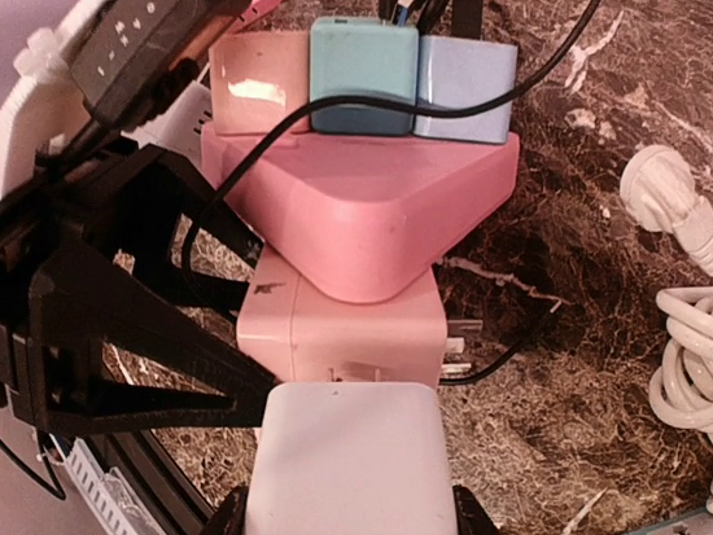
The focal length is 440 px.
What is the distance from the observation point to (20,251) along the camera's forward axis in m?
0.097

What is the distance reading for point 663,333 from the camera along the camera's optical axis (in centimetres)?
17.8

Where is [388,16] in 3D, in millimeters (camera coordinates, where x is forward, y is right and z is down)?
(153, 12, -97)

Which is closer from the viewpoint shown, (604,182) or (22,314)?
(22,314)

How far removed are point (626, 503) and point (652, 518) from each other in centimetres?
1.8

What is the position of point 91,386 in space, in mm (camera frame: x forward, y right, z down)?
(115, -81, 36)

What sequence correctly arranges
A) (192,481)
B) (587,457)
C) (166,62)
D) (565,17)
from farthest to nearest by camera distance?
(192,481) → (565,17) → (587,457) → (166,62)

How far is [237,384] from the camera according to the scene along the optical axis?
4.60 inches

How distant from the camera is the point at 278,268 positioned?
0.141 meters

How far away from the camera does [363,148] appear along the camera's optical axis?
156mm

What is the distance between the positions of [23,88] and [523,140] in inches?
8.65

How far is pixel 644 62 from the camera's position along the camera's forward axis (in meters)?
0.195

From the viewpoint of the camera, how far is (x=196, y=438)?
0.900ft

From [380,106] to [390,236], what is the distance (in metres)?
0.068

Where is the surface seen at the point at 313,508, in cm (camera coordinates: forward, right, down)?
(7.1, -0.8, 4.3)

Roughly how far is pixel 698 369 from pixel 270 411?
6.67 inches

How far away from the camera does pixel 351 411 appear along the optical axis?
0.294 feet

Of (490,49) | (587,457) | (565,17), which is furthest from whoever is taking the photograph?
(565,17)

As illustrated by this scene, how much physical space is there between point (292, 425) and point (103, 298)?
0.055 m

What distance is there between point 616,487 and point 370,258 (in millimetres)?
175

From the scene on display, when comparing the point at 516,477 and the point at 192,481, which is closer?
the point at 516,477

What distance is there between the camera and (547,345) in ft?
0.658

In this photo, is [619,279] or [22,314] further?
[619,279]
